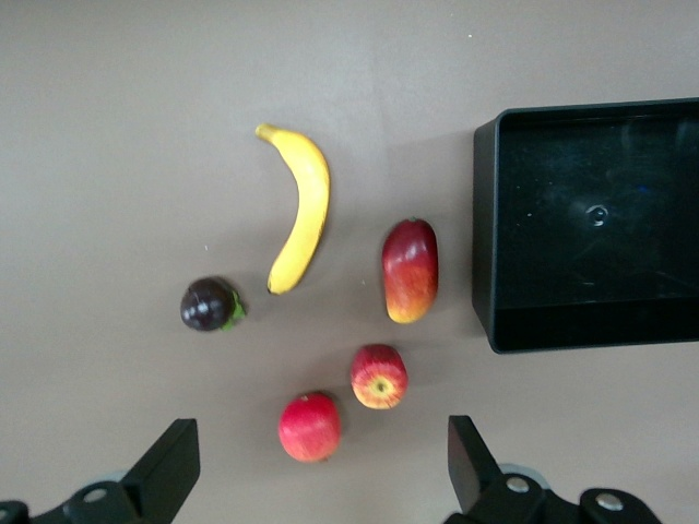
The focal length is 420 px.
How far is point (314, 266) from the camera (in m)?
0.514
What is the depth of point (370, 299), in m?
0.526
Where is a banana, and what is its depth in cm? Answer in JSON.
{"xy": [300, 207], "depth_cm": 46.5}
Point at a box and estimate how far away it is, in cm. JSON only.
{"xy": [486, 230], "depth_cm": 43.4}
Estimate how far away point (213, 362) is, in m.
0.545
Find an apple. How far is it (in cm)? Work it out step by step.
Position in the image: (379, 376)
Opposite edges: (379, 344), (379, 408)
Size in the image = 408 - 344 = 64 px
Actual size ≈ 7.6 cm
Depth = focal length × actual size / size in the image = 420 × 7.6 / 64 = 49.9 cm
